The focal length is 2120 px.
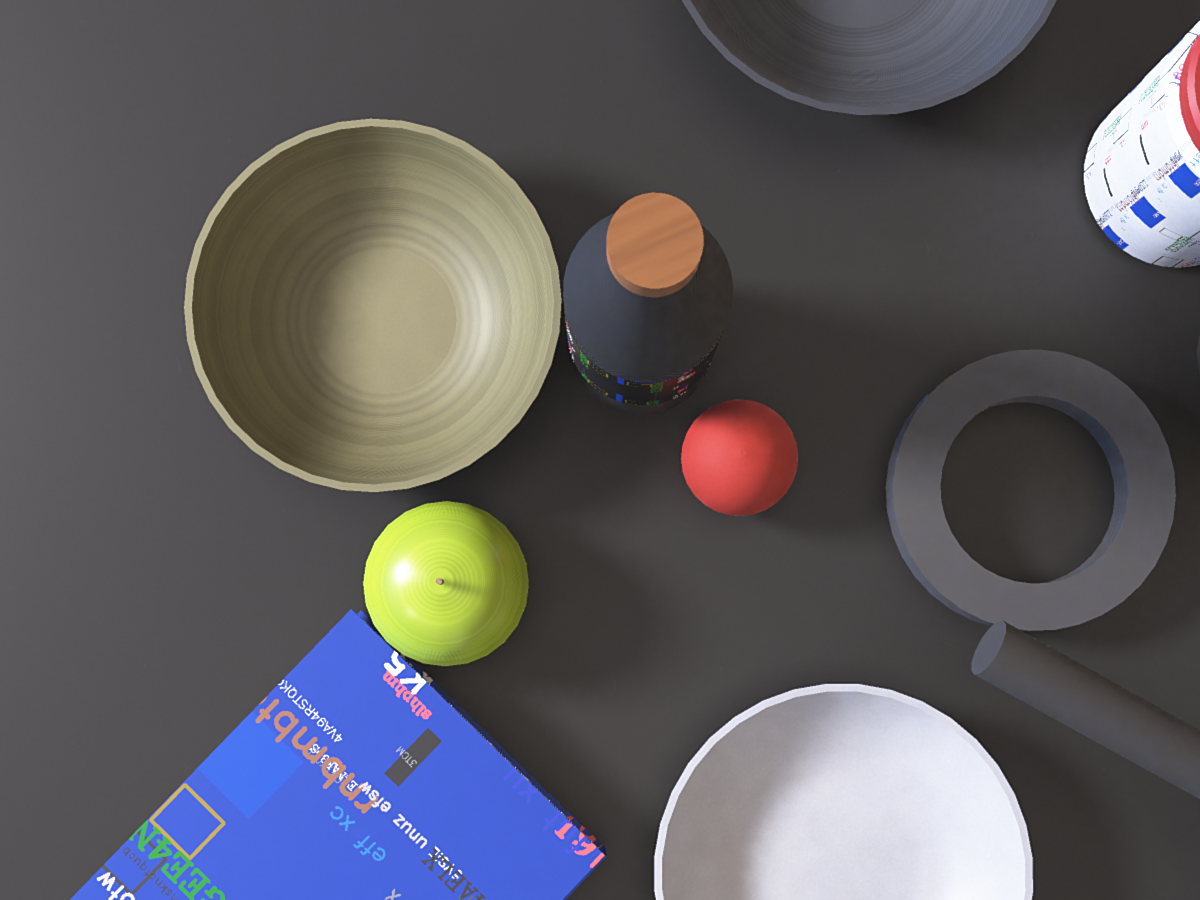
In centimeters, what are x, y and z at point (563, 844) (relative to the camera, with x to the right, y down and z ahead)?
(-1.4, 15.5, 83.2)

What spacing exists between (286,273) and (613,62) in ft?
0.537

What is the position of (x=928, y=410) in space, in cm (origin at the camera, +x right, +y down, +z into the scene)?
(13.3, -1.6, 85.8)

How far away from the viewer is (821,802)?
0.864 meters

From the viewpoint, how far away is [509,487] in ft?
2.884

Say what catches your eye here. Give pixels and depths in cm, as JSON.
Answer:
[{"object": "bottle", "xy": [646, 305], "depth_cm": 68.7}, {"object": "bowl", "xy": [372, 305], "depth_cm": 88.2}]

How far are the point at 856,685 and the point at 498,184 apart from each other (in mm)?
245

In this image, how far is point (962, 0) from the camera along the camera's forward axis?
2.914ft

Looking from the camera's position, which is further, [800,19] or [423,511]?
[800,19]

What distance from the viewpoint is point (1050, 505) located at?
0.878m

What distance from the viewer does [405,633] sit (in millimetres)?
823

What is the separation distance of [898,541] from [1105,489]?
0.090 m

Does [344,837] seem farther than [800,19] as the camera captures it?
No

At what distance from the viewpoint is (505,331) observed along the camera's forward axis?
34.28 inches

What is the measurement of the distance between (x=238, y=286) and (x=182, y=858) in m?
0.230

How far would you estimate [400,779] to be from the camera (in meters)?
0.834

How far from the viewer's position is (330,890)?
0.830m
